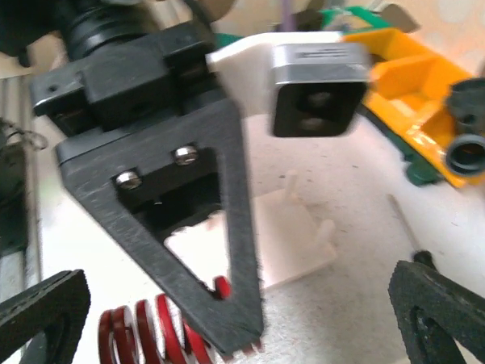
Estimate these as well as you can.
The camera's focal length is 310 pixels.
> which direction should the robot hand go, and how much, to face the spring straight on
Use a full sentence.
The alignment correction needed for the spring in the gripper's frame is 4.0 cm to the left and 3.0 cm down.
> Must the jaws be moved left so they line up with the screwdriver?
nope
